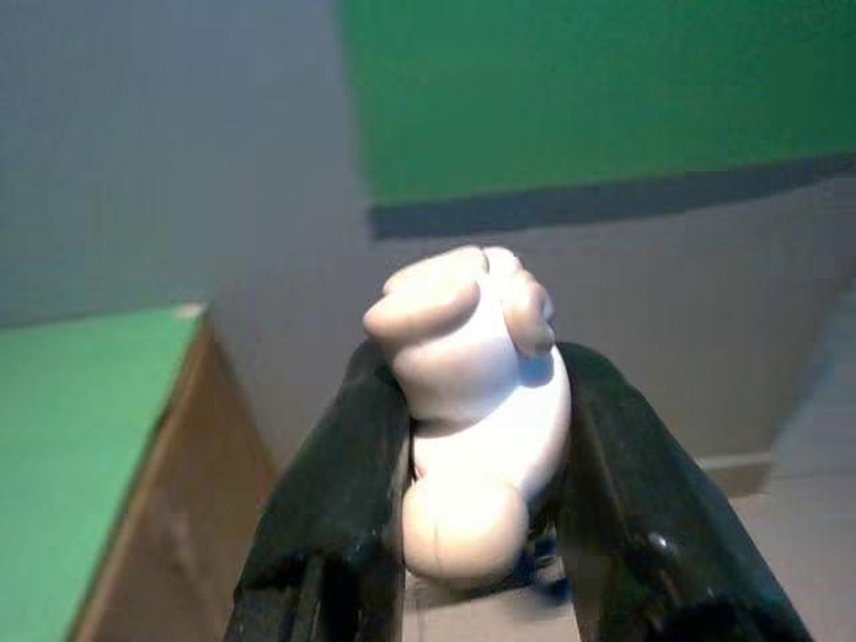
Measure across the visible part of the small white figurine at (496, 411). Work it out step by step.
Actual size ≈ 2.2 cm
Edge pixels: (415, 425), (569, 399)
Size in the image = sqrt((569 - 415)^2 + (425 - 399)^2) = 156 px
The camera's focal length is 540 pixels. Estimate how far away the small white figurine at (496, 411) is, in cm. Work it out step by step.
Depth = focal length * actual size / size in the image = 540 * 2.2 / 156 = 7.6 cm
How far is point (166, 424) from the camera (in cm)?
48.4
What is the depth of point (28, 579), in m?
0.384
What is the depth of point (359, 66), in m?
0.423
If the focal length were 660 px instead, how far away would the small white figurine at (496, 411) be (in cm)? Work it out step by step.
Depth = focal length * actual size / size in the image = 660 * 2.2 / 156 = 9.3 cm
